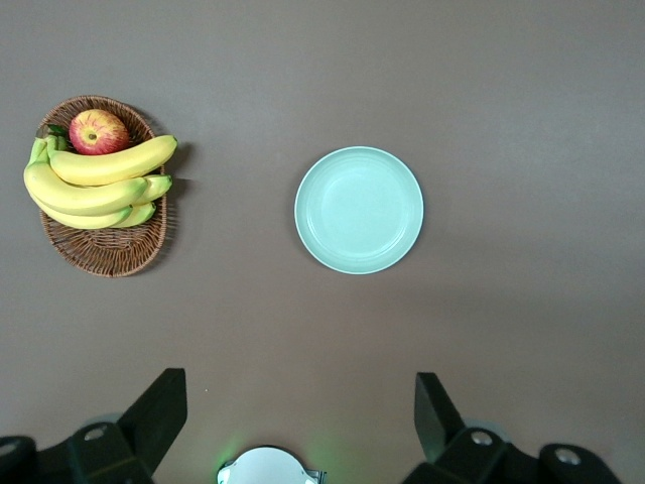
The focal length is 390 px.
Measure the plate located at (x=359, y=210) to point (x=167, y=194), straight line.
Approximately 31.3 cm
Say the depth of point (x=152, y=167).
Approximately 56.4 cm
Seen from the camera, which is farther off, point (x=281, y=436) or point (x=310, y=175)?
Point (x=281, y=436)
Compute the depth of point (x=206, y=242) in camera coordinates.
Approximately 65.0 cm
